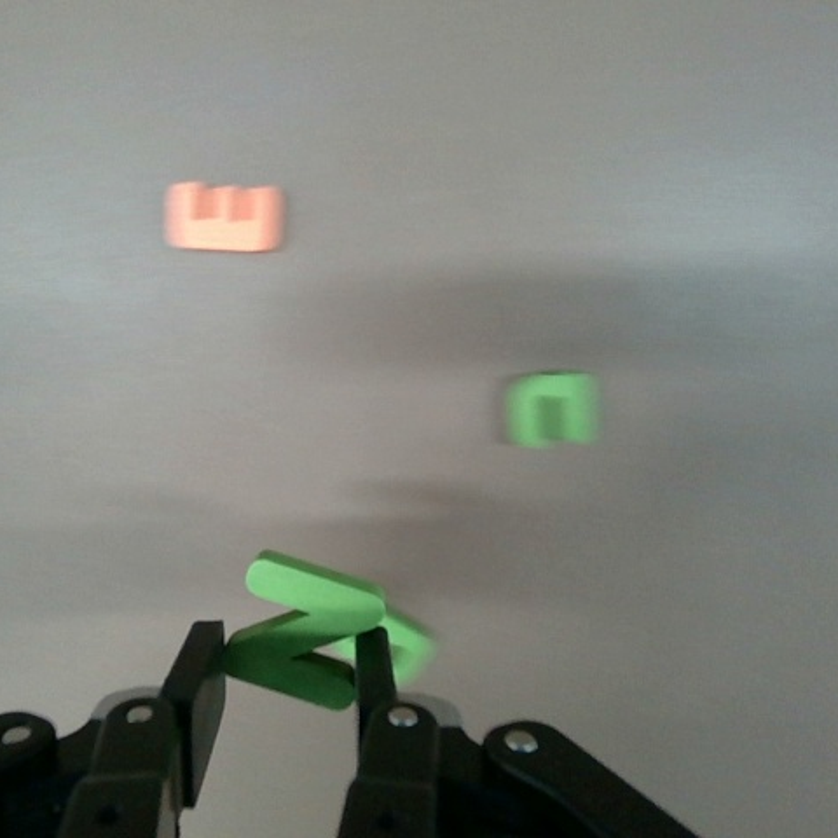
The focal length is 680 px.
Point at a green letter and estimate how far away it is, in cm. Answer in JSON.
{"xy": [299, 632], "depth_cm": 15.1}
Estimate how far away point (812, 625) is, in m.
0.238
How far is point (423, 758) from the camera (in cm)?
10.4
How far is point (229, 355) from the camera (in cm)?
22.5
